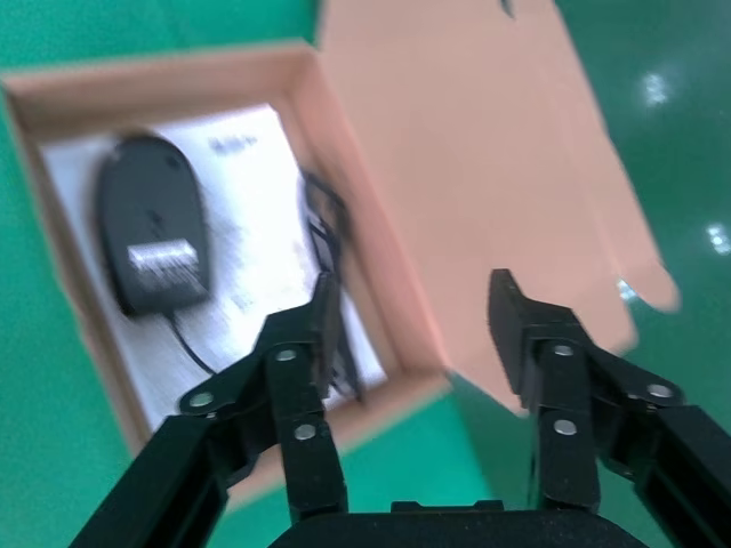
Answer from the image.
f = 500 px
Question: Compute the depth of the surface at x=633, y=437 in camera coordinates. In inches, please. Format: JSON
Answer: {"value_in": 4}

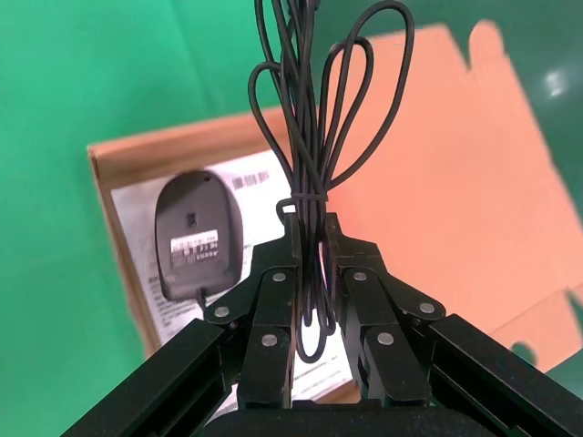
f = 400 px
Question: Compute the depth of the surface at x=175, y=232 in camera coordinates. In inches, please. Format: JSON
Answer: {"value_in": 11}

